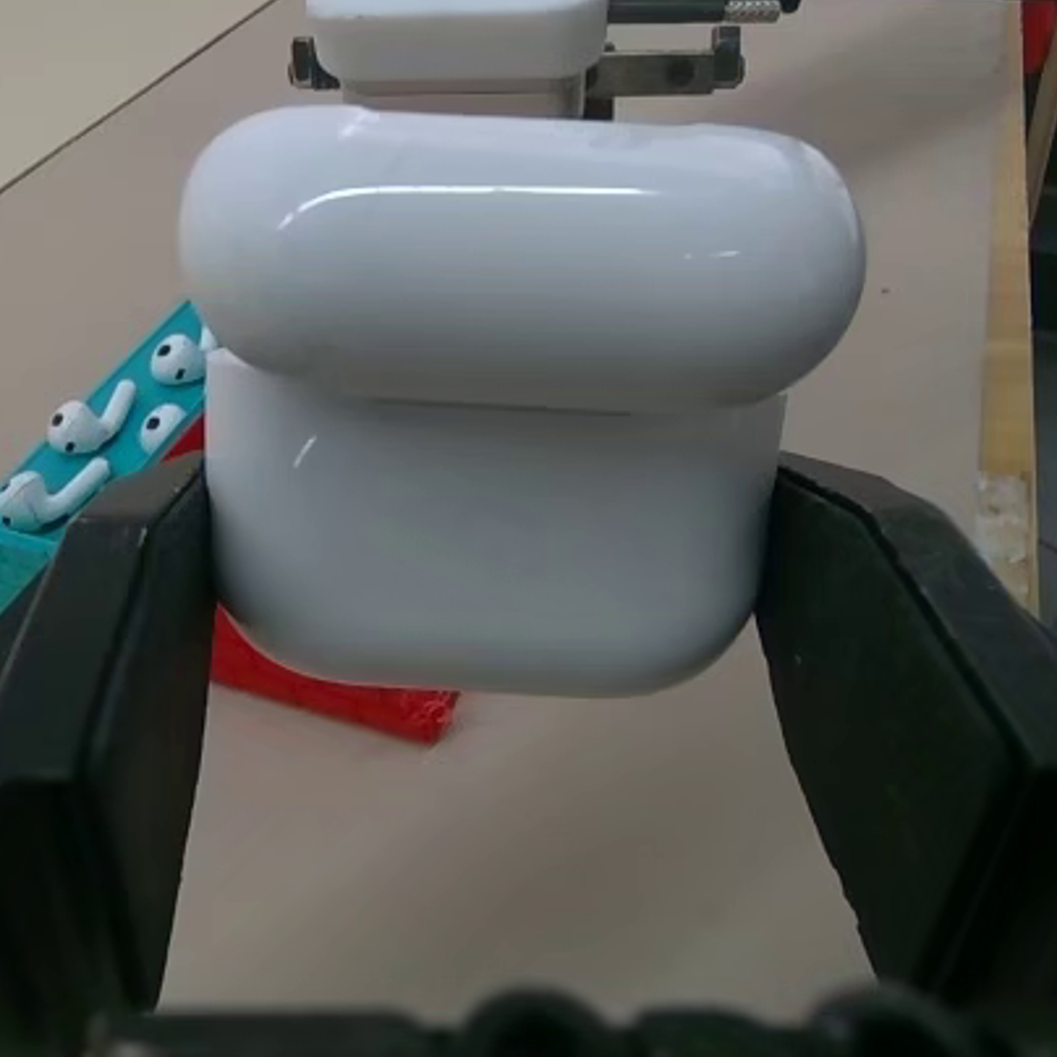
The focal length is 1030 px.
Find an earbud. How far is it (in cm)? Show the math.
Pixel: (79, 430)
Edges: (47, 439), (128, 408)
Size in the image = sqrt((128 - 47)^2 + (439 - 408)^2) = 87 px
Actual size: about 2.3 cm
Distance = focal length * actual size / size in the image = 1030 * 2.3 / 87 = 27.2 cm
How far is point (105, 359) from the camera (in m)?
0.324
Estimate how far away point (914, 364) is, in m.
0.256
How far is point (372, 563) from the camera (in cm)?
8.9
